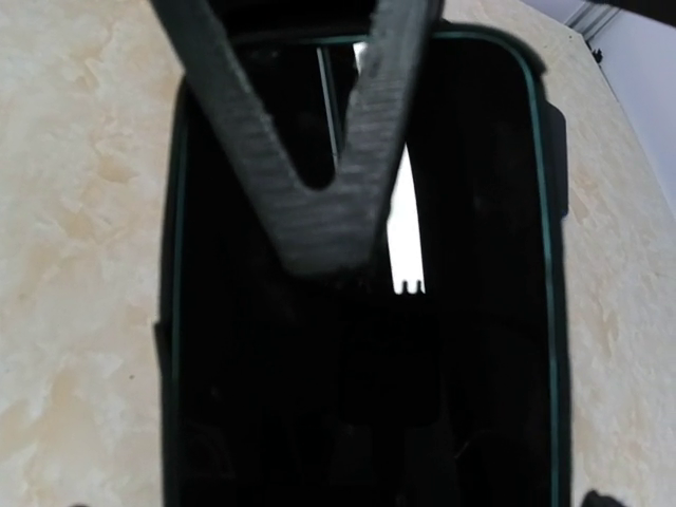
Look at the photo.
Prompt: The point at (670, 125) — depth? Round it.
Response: 23 inches.

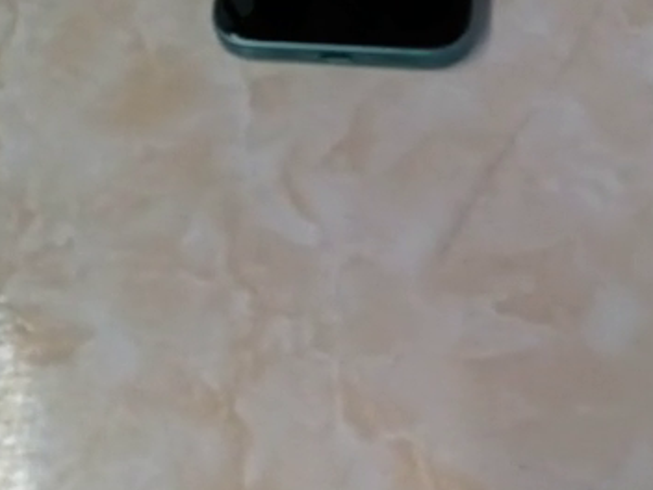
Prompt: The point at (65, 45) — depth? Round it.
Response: 10 inches.

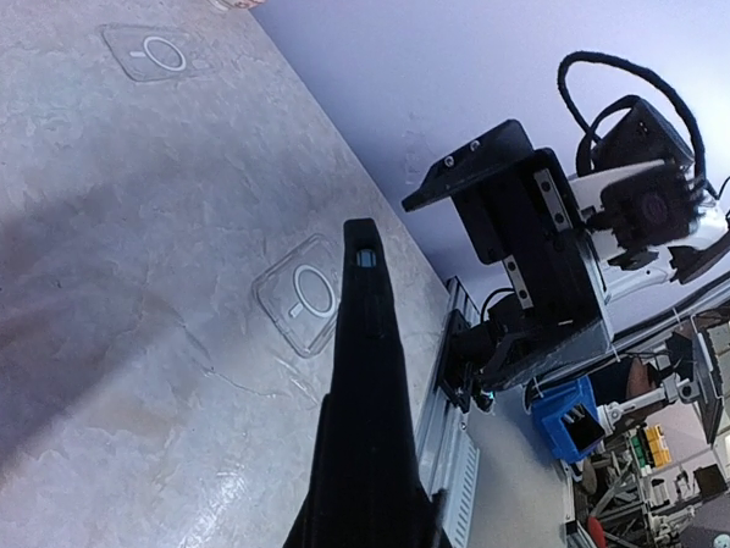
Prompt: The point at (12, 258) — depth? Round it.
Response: 7 inches.

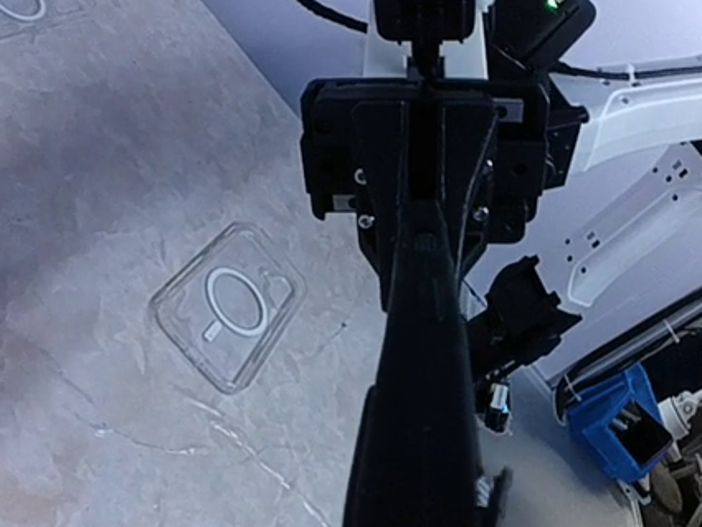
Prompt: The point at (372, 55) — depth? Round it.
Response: 9 inches.

